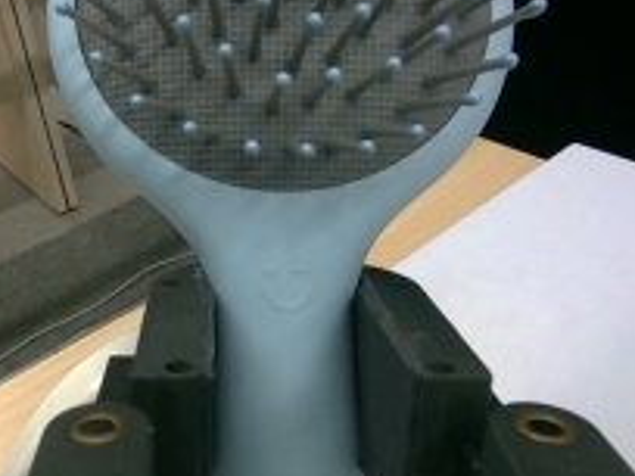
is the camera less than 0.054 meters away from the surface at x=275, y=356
Nope.
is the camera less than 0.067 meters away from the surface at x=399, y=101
Nope.
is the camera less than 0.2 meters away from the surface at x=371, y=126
Yep.
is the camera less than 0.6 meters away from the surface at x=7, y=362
Nope.
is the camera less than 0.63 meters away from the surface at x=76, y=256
Nope.
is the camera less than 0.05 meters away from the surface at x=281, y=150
Nope.
